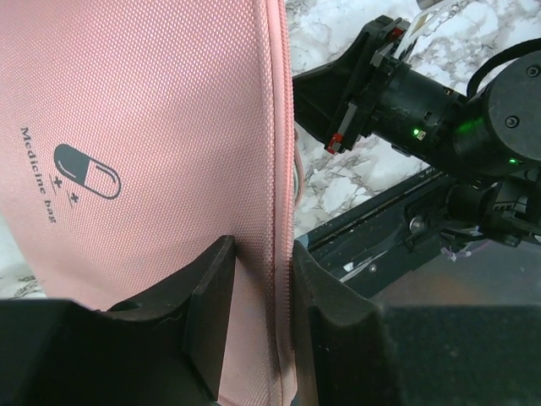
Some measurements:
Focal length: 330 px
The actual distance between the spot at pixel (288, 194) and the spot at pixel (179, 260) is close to 7.3cm.
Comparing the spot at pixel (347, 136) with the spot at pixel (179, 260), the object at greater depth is the spot at pixel (347, 136).
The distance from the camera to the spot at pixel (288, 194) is 12.3cm.
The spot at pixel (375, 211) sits 48.5cm from the camera.
